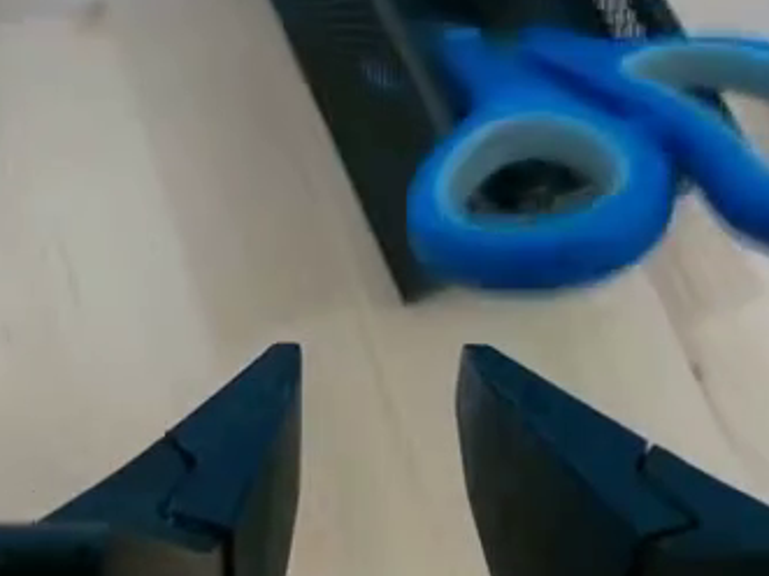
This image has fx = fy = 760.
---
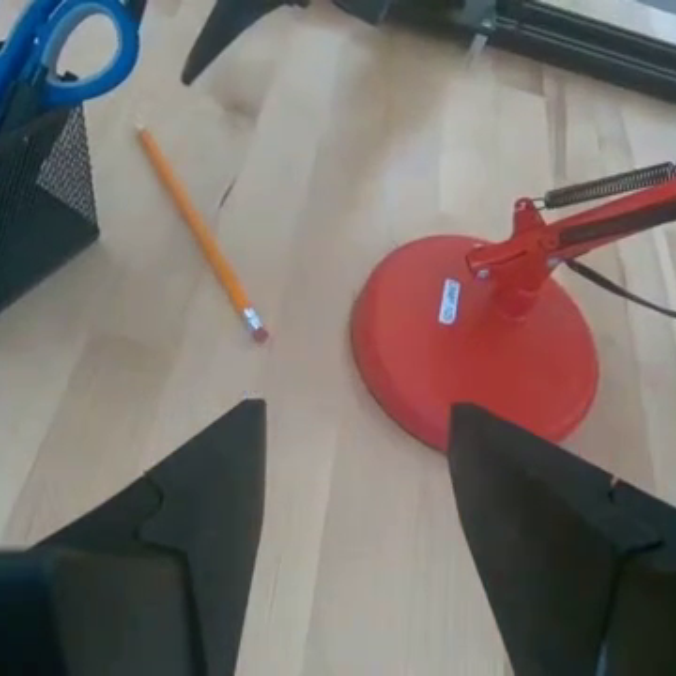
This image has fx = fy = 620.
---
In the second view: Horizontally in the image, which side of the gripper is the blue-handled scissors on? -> Left
